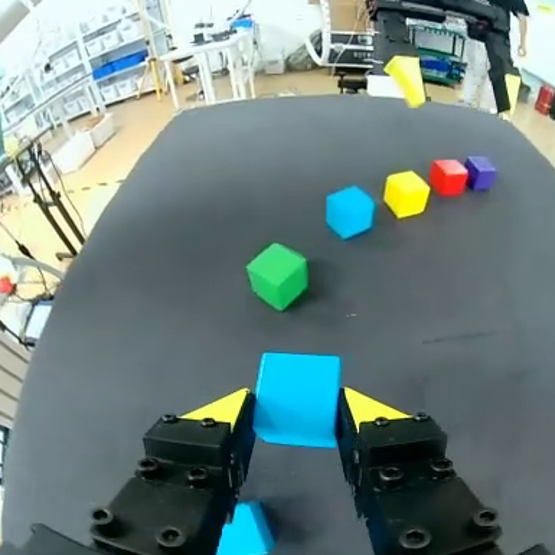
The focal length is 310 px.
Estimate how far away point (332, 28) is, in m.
2.65
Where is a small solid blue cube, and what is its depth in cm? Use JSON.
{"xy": [349, 206], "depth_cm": 24.5}
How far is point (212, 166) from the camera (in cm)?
35.0
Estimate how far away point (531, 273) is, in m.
0.23
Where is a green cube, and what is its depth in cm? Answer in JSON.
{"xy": [278, 270], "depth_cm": 20.6}
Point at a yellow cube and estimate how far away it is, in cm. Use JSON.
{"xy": [407, 191], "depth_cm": 26.0}
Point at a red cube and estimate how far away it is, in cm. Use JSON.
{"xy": [449, 173], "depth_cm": 27.9}
